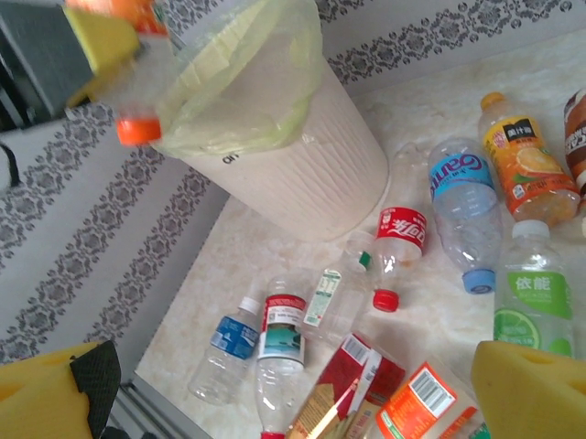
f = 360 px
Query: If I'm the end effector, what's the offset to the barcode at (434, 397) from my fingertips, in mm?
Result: 125 millimeters right, 203 millimeters down and 148 millimeters forward
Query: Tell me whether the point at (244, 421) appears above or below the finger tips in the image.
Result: Below
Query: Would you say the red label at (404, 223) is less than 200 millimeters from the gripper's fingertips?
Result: Nope
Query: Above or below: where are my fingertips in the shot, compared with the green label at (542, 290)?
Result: Below
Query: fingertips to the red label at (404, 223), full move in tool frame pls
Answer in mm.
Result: 138 millimeters right, 121 millimeters down and 332 millimeters forward
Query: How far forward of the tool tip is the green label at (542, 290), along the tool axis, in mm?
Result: About 184 millimeters
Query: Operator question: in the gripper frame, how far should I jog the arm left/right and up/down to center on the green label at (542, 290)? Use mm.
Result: 217 millimeters right and 115 millimeters down
